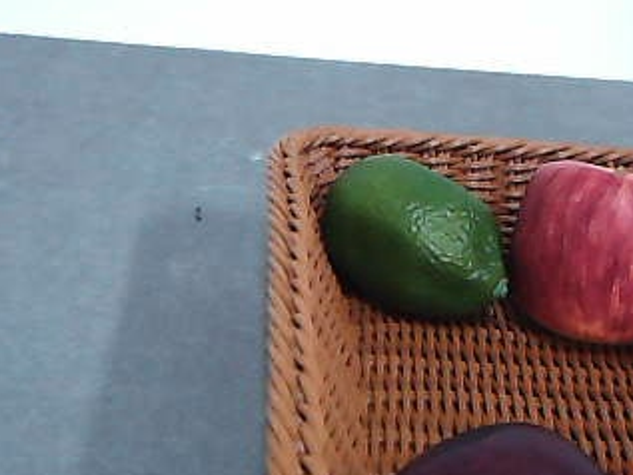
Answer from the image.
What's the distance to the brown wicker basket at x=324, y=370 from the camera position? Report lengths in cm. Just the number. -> 25.6
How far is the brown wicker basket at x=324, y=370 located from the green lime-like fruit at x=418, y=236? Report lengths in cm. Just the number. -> 10.5
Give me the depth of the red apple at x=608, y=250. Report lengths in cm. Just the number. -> 33.2
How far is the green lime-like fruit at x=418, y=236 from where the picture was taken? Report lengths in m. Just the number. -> 0.347
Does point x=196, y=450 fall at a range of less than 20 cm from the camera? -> No.
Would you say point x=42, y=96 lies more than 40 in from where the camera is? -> No.
